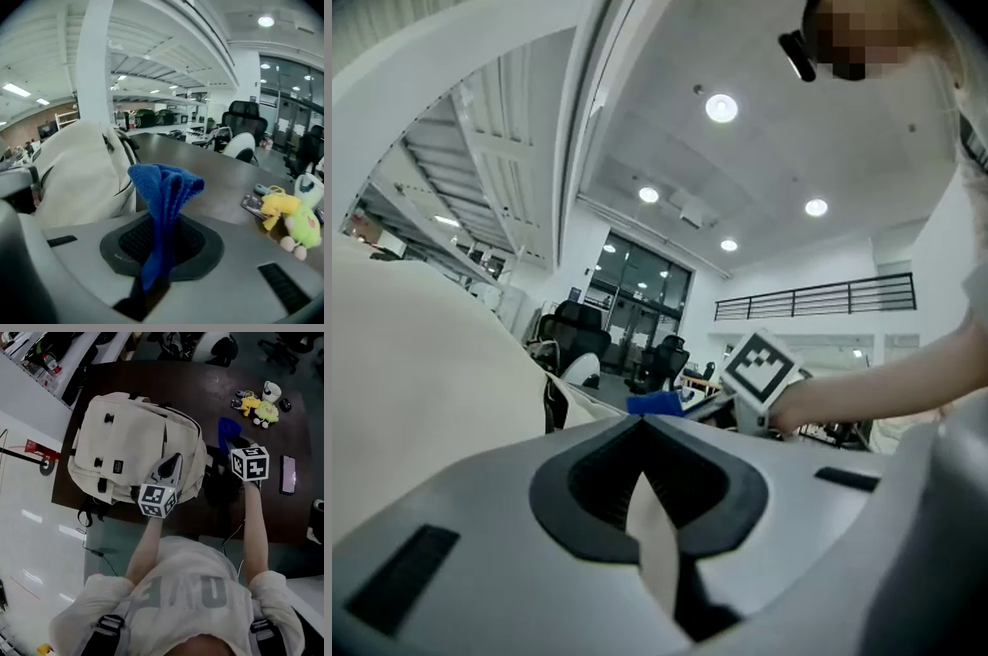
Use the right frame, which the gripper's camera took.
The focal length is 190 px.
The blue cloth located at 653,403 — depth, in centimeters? 26.4 centimeters.
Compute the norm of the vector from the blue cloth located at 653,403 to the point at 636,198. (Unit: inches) 268.9 inches.
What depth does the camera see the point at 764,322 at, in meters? 5.411 meters.
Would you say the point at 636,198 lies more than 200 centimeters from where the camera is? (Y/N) Y.
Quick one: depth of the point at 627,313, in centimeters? 606.2 centimeters.
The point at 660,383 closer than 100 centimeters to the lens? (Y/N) N.
